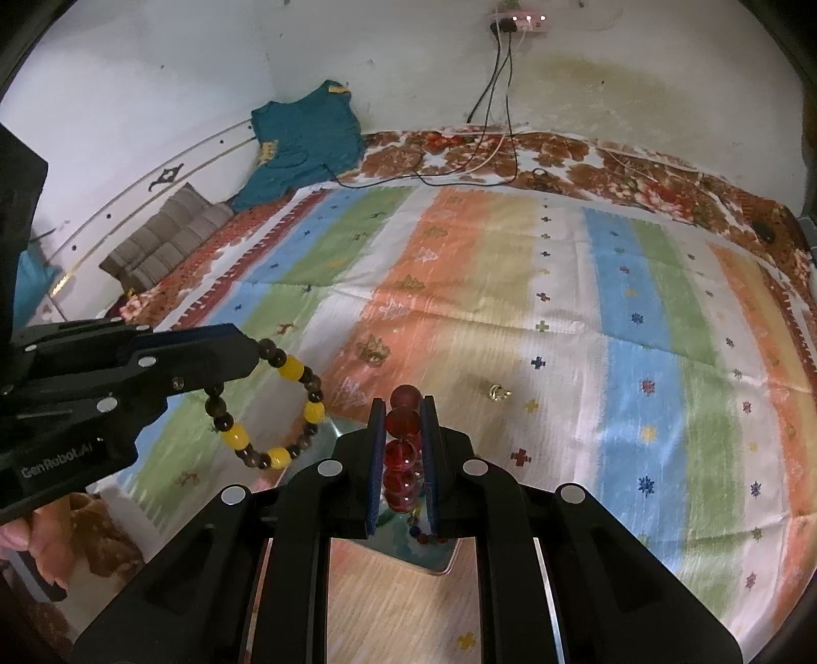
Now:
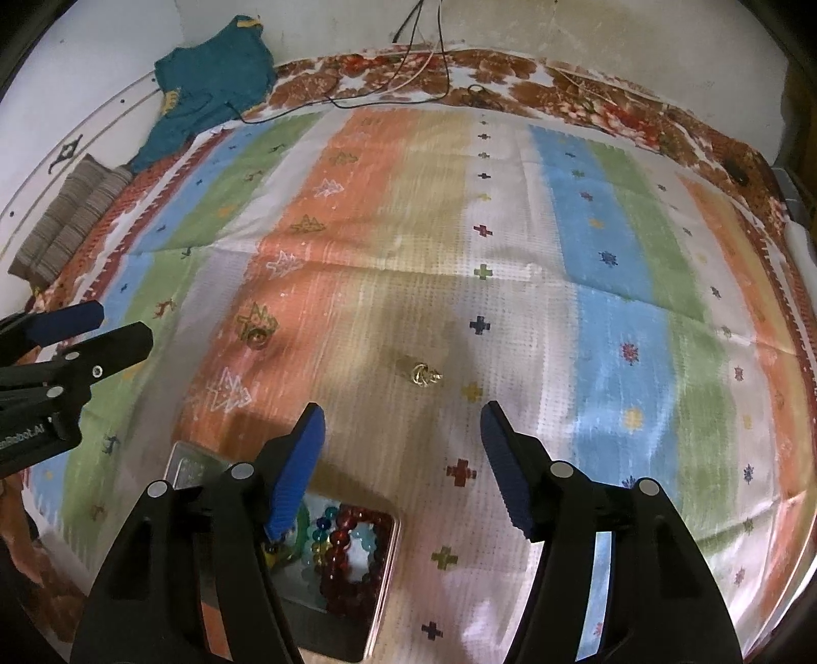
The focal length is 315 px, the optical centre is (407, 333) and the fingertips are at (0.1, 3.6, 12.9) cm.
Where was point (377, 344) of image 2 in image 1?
[465, 371]
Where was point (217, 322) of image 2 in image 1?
[338, 345]
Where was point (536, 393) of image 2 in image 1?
[576, 410]
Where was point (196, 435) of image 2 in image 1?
[317, 420]
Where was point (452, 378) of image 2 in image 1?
[517, 397]
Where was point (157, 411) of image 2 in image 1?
[280, 403]
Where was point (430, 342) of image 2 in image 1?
[503, 373]
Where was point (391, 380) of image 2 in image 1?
[474, 396]
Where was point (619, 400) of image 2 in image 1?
[637, 419]
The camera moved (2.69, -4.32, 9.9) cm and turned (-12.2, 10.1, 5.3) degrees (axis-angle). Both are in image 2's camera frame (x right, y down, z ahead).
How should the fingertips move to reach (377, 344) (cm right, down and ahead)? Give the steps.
Same point in image 1: (465, 371)
Lens distortion: small
Without the rotation = (465, 371) rotated by (12.2, -10.1, -5.3) degrees = (409, 301)
Disparity in y = 301 − 344 = -43 px
Pixels from centre = 301 − 333 = -32 px
Depth = (focal length × move down − pixels from centre × move ahead) ÷ disparity = (315 × (-4.32) − (-32) × 9.9) ÷ (-43) = (-1360.8 − (-316.8)) ÷ (-43) = -1044 ÷ (-43) = 24.3 cm
Right of the camera = (x − centre x) × depth ÷ focal length = (377 − 407) × 24.3 ÷ 315 = -2.3 cm
Down from the camera = (y − centre y) × depth ÷ focal length = (344 − 333) × 24.3 ÷ 315 = 0.8 cm
Offset = (right, down, depth) − fingertips = (-2.3, 0.8, 24.3) − (0.1, 3.6, 12.9) = (-2.4, -2.8, 11.4) cm
Is that point where the fingertips would close? no
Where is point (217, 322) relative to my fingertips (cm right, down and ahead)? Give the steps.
Same point in image 1: (338, 345)
Lens distortion: too large to triangulate
Depth ≈ 25.7 cm
Right of the camera ≈ -17.9 cm
Down from the camera ≈ -1.1 cm
Offset = (right, down, depth) − fingertips = (-17.9, -1.1, 25.7) − (0.1, 3.6, 12.9) = (-18.0, -4.7, 12.8) cm
Is that point where the fingertips would close? no
